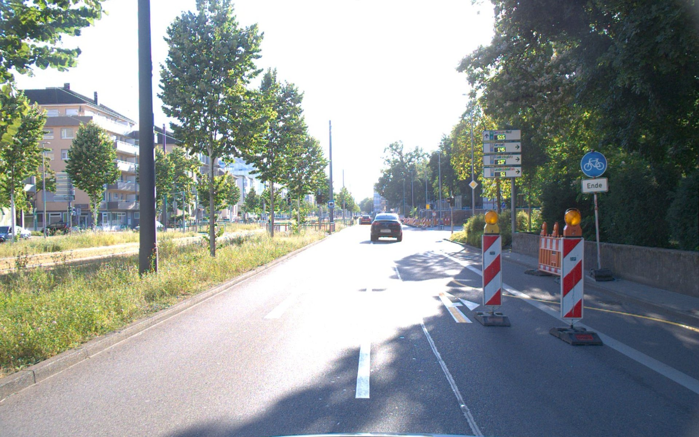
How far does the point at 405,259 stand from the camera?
69.9 feet

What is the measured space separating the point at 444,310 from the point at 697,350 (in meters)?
3.92

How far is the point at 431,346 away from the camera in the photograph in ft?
23.6

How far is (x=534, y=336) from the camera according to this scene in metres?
7.83

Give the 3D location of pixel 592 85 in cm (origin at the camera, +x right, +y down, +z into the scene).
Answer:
(586, -304, 1452)

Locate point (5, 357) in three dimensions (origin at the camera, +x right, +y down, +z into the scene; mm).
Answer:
(-3444, 1332, 5789)

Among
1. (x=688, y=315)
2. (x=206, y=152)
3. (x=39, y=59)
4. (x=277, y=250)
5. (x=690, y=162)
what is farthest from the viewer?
(x=277, y=250)

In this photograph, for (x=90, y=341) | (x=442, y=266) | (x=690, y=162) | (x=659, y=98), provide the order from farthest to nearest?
(x=442, y=266) > (x=690, y=162) > (x=659, y=98) > (x=90, y=341)

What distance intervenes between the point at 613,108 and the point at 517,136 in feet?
44.6

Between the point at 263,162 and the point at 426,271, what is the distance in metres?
12.9

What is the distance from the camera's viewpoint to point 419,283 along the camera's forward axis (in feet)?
45.9

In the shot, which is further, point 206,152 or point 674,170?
point 206,152

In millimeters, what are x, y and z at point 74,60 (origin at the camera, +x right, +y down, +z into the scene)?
(-3267, -1707, 6829)

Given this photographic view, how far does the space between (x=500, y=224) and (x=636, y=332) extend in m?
22.0

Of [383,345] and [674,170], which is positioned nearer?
[383,345]

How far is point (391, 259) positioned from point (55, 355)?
16224 mm

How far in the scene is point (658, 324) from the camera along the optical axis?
29.0 ft

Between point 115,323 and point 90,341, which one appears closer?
point 90,341

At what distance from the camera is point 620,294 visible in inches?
466

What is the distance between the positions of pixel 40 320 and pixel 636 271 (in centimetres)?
1196

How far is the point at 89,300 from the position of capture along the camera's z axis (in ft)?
25.1

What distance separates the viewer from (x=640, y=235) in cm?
1630

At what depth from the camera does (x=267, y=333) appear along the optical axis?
25.7 feet
